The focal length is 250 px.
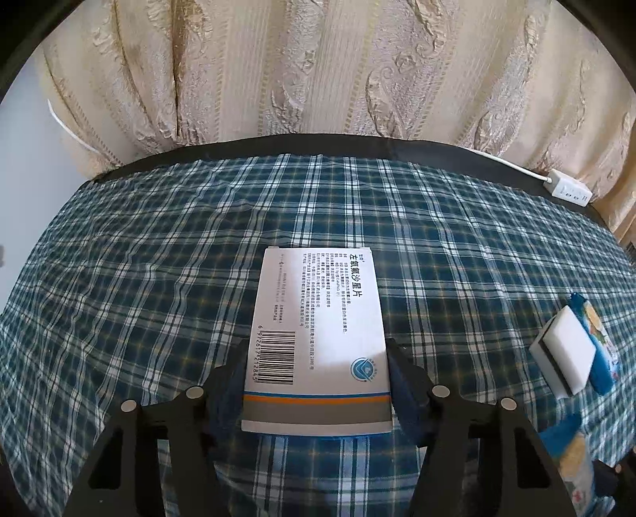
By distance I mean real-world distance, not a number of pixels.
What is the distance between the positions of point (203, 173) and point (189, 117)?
11.5 centimetres

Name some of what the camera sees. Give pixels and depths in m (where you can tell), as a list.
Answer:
- cream curtain [318,68]
- blue plaid tablecloth [159,278]: 0.155 m
- white medicine box [318,338]: 0.109 m

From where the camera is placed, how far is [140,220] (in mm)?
197

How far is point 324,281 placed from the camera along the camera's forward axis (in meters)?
0.128

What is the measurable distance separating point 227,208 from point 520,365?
0.854 ft

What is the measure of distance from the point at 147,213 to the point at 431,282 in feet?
0.884

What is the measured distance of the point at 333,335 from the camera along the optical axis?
0.361 ft

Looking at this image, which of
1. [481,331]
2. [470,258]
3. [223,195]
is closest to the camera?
[481,331]

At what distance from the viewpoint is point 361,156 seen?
261mm

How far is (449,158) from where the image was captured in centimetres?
27.4

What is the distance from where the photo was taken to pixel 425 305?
14.3cm

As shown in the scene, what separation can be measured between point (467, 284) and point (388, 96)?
0.257 m

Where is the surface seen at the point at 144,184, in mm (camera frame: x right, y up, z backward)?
(-225, 122, -238)

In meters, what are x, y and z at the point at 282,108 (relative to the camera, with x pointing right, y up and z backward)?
(-0.048, 0.219, -0.256)

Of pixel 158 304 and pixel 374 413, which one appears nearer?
pixel 374 413

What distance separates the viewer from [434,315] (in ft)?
0.456

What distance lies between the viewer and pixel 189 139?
0.926ft

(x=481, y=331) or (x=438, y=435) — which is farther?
(x=481, y=331)
